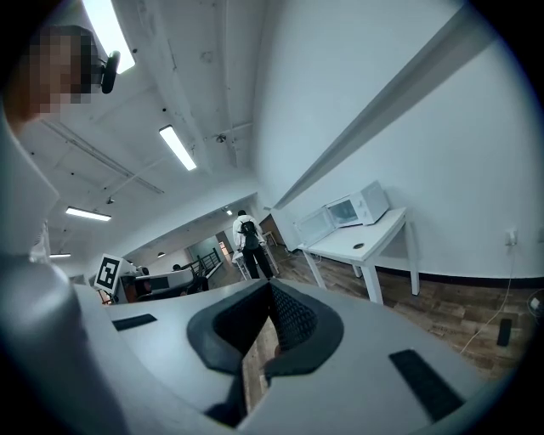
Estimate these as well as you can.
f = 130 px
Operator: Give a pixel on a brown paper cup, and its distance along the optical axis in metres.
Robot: Brown paper cup not found
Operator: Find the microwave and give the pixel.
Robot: (363, 206)
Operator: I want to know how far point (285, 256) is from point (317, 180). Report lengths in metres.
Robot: 2.62
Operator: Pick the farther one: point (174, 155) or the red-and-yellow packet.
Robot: No red-and-yellow packet visible
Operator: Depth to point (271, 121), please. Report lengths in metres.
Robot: 1.70
